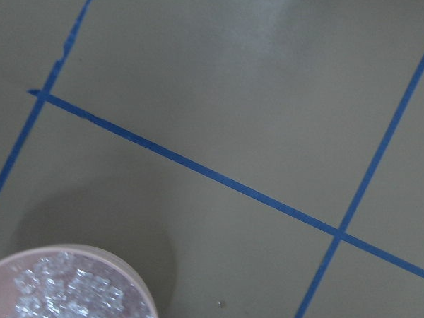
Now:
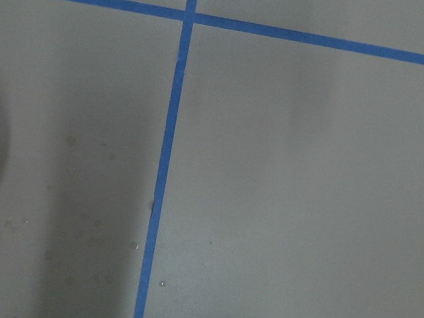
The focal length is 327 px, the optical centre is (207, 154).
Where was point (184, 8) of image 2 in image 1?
[337, 227]
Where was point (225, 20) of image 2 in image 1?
[364, 243]
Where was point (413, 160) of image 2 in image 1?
out of view
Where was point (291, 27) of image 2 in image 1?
[410, 261]
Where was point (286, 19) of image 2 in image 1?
[408, 254]
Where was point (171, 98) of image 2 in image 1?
[308, 291]
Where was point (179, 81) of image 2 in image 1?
[317, 279]
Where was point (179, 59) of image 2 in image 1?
[323, 263]
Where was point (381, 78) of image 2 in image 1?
out of view
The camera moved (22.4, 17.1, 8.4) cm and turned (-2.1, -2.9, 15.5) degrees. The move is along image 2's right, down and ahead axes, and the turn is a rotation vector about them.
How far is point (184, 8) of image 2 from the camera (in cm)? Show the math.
Same point in image 1: (337, 227)
Lens distortion: small
Without the rotation = (337, 227) rotated by (2.1, 2.9, -15.5) degrees = (369, 176)
Disparity in x = 369 - 184 = 185 px
Pixels from centre = 369 - 207 = 162 px
Depth = (focal length · move right - pixels from centre · move ahead) / disparity = (327 · 22.4 - 162 · 8.4) / 185 = (7324.8 - 1360.8) / 185 = 5964 / 185 = 32.2 cm
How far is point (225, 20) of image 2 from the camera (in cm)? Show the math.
Same point in image 1: (364, 243)
Lens distortion: small
Without the rotation = (364, 243) rotated by (2.1, 2.9, -15.5) degrees = (401, 184)
Disparity in x = 401 - 225 = 176 px
Pixels from centre = 401 - 207 = 194 px
Depth = (focal length · move right - pixels from centre · move ahead) / disparity = (327 · 22.4 - 194 · 8.4) / 176 = (7324.8 - 1629.6) / 176 = 5695.2 / 176 = 32.4 cm
